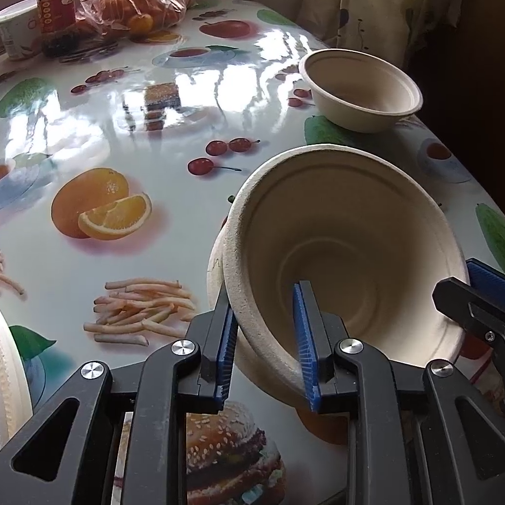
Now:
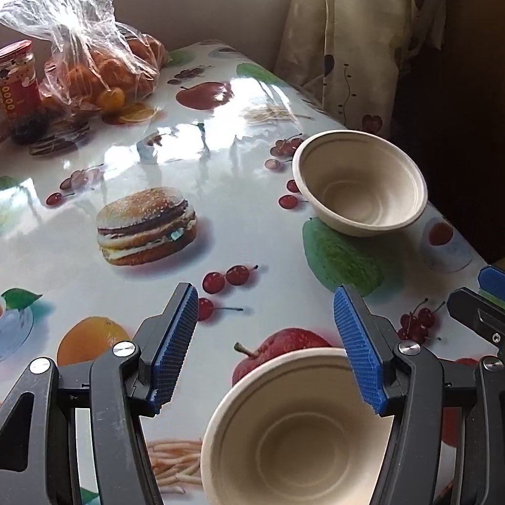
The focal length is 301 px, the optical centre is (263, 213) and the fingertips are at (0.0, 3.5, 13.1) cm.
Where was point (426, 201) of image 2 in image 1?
[420, 104]
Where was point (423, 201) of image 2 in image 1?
[418, 104]
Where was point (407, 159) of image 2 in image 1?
[405, 76]
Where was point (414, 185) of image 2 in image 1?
[410, 95]
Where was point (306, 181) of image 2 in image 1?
[311, 76]
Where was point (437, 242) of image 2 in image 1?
[434, 156]
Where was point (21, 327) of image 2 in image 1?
[26, 180]
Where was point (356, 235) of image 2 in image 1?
[355, 130]
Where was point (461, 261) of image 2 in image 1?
[459, 177]
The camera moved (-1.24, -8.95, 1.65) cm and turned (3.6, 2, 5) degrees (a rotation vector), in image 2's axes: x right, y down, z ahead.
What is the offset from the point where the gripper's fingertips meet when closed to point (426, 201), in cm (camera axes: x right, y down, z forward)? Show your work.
Match in image 1: (420, 104)
Lens distortion: too large to triangulate
Estimated depth ≈ 24.4 cm
Right of the camera ≈ 14.7 cm
Down from the camera ≈ -1.1 cm
Offset = (right, down, depth) - fingertips = (14.7, -1.1, 24.4) - (0.0, 3.5, 13.1) = (14.7, -4.6, 11.3) cm
Between the fingers? no
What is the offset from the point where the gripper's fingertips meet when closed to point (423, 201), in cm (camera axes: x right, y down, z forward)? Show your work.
Match in image 1: (418, 104)
Lens distortion: too large to triangulate
Estimated depth ≈ 24.4 cm
Right of the camera ≈ 14.4 cm
Down from the camera ≈ -1.1 cm
Offset = (right, down, depth) - fingertips = (14.4, -1.1, 24.4) - (0.0, 3.5, 13.1) = (14.4, -4.6, 11.3) cm
Between the fingers? no
